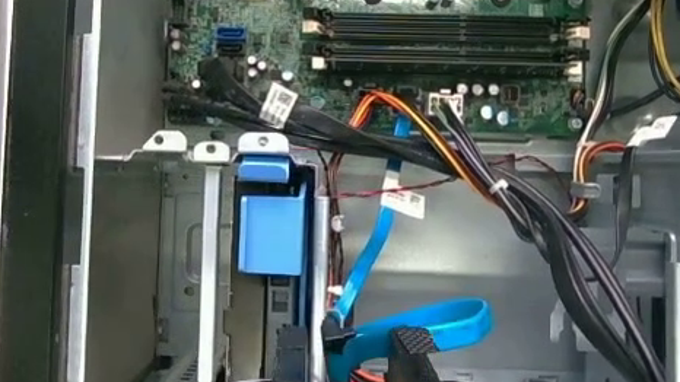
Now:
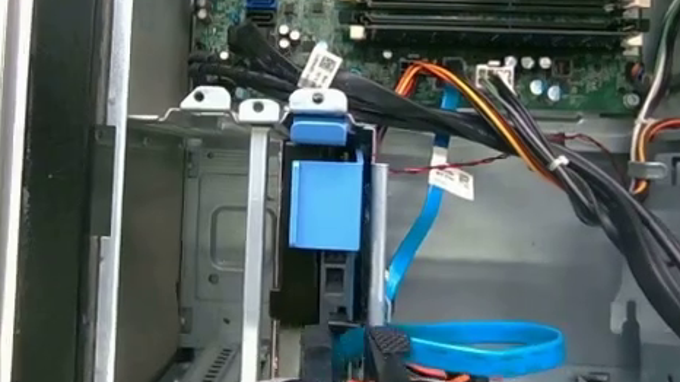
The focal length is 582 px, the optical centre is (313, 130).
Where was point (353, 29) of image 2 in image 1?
[315, 60]
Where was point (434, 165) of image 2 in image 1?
[385, 188]
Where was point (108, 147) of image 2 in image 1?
[78, 187]
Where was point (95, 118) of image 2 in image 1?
[66, 162]
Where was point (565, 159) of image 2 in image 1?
[504, 183]
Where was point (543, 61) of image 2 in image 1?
[492, 89]
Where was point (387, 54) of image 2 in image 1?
[347, 82]
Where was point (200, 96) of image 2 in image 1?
[160, 140]
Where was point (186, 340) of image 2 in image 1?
[163, 348]
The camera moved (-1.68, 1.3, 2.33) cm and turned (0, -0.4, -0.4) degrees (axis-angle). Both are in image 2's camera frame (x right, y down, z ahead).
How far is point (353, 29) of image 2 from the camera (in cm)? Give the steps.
Same point in image 1: (315, 60)
Lens distortion: small
With the camera's turn undone = (315, 60) rotated by (0, 0.4, 0.4) degrees = (320, 60)
Disparity in x = 320 - 353 = -33 px
Pixels from centre = 320 - 313 = 7 px
Depth = (focal length * move right - pixels from centre * move ahead) / disparity = (582 * (-1.68) - 7 * 2.33) / (-33) = (-977.76 - 16.31) / (-33) = -994.07 / (-33) = 30.1 cm
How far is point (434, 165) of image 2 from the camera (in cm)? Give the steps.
Same point in image 1: (385, 188)
Lens distortion: small
With the camera's turn undone = (385, 188) rotated by (0, 0.4, 0.4) degrees = (389, 189)
Disparity in x = 389 - 434 = -45 px
Pixels from centre = 389 - 313 = 76 px
Depth = (focal length * move right - pixels from centre * move ahead) / disparity = (582 * (-1.68) - 76 * 2.33) / (-45) = (-977.76 - 177.08) / (-45) = -1154.84 / (-45) = 25.7 cm
